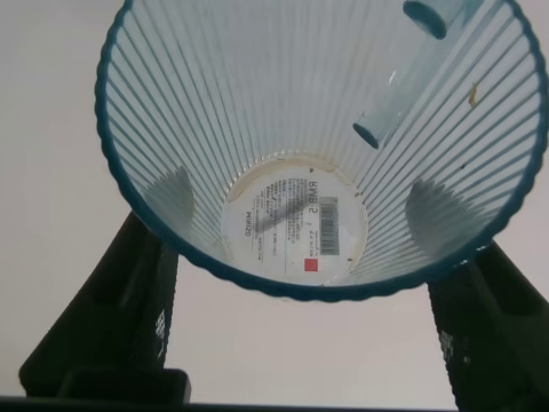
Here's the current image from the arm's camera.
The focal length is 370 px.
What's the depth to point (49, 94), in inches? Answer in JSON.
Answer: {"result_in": 14.0}
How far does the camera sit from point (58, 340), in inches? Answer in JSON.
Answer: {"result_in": 2.7}
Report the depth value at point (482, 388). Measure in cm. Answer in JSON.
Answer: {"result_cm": 8.0}
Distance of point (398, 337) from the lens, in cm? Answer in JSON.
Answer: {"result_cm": 39.0}
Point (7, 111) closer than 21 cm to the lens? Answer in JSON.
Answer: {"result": false}
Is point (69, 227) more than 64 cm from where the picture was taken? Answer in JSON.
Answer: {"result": false}
